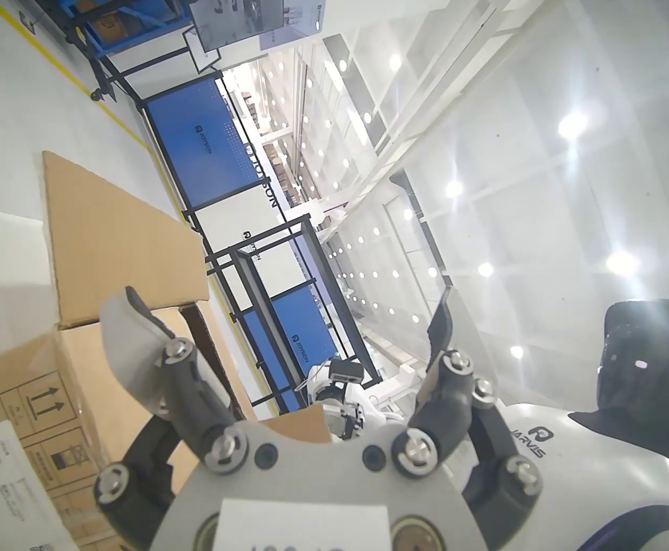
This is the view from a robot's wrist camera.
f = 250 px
I'd like to know the distance between the point at [377, 83] and the point at [589, 223]. Answer in m. Answer in JSON. -> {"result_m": 4.42}
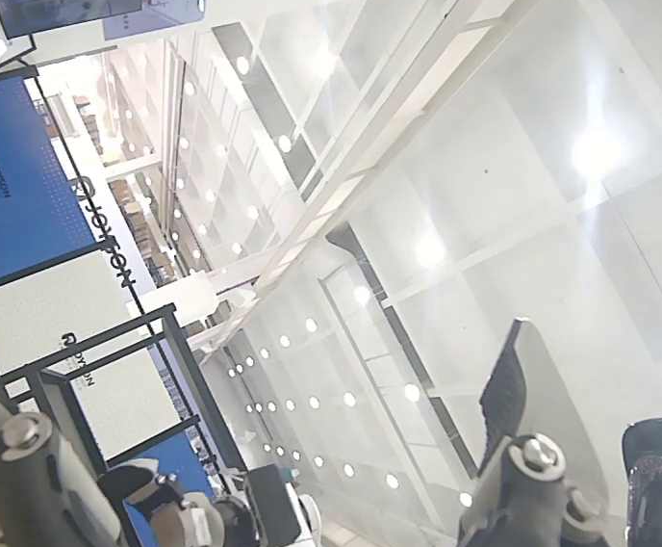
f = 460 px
I'd like to know the distance between the point at [493, 36] and the point at [120, 413]. Answer in m. Answer in JSON. -> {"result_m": 5.17}
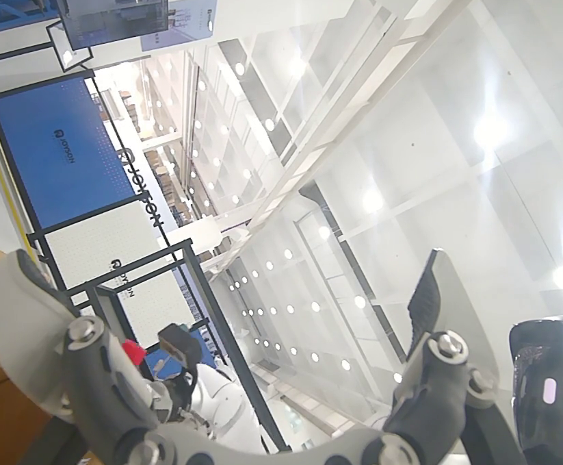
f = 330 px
I'd like to know the distance between the point at [555, 9] and the point at [542, 369]. Answer in m. Answer in JSON. -> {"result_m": 5.18}
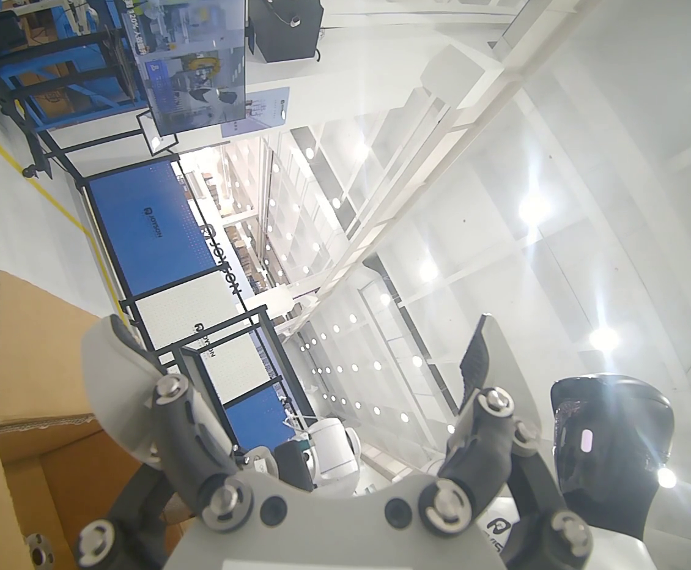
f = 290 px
I'd like to know the distance between the point at [515, 7] and the point at [353, 403]. Answer in m. Answer in JSON. -> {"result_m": 7.65}
